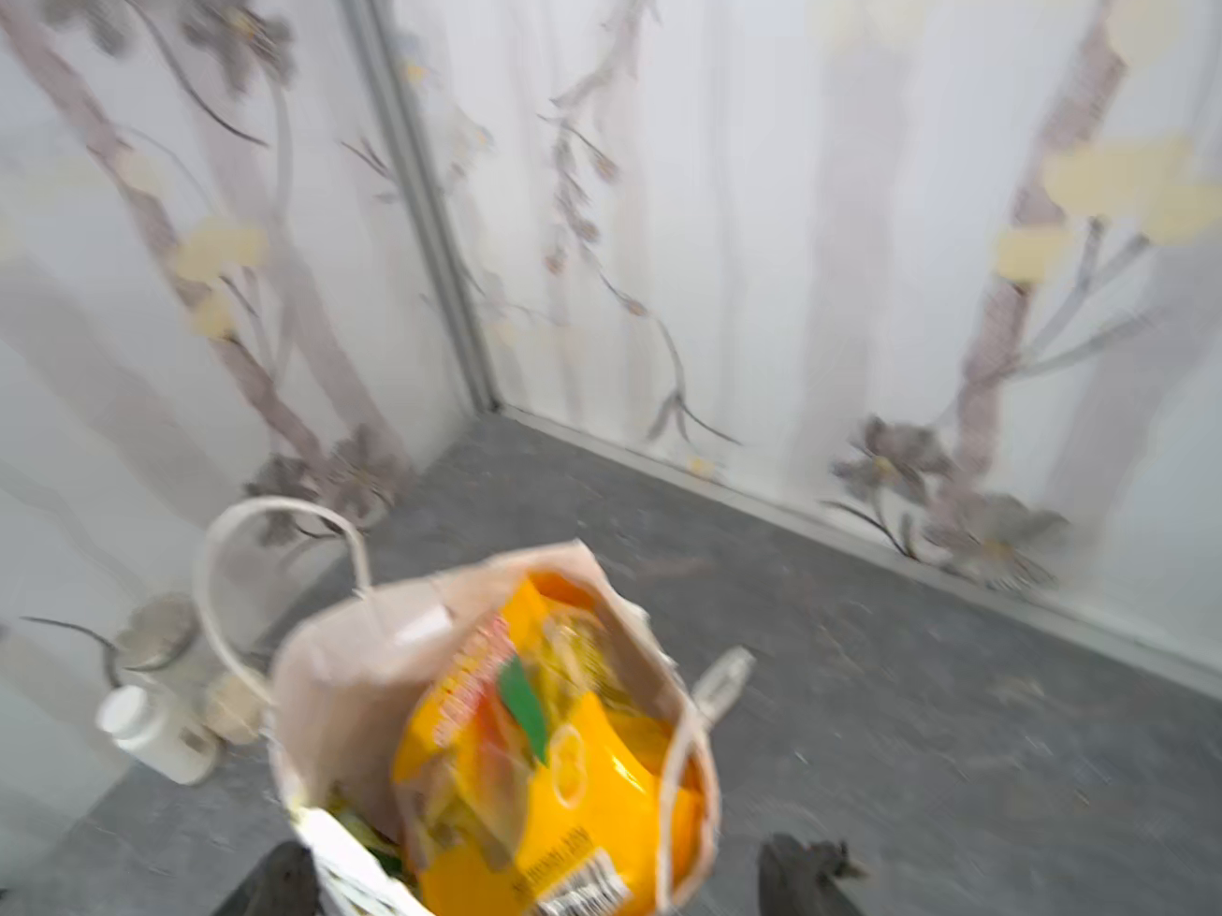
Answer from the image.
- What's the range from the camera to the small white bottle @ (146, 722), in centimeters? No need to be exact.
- 54 centimeters or so.
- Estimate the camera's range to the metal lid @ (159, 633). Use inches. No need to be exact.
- Roughly 21 inches from the viewpoint.
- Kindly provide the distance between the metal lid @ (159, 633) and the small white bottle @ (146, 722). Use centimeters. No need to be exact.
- ~8 centimeters
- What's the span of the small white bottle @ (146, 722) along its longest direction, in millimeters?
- That's around 113 millimeters.
